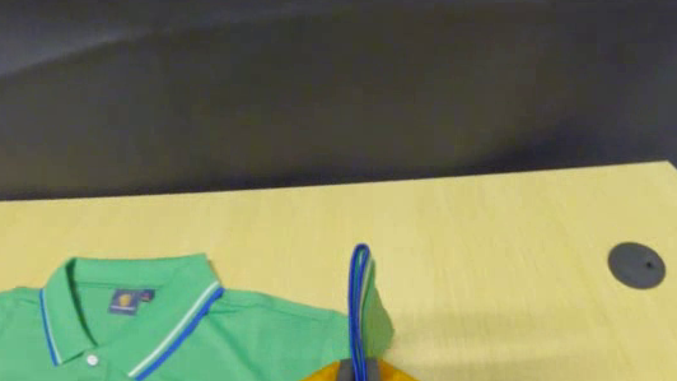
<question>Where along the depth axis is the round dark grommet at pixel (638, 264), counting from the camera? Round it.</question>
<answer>0.27 meters, roughly.</answer>
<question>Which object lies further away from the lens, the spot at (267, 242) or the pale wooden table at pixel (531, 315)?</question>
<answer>Looks like the spot at (267, 242).</answer>
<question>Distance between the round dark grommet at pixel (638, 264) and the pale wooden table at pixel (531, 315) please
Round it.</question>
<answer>Around 0.12 meters.</answer>
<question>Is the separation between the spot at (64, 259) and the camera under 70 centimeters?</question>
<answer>yep</answer>
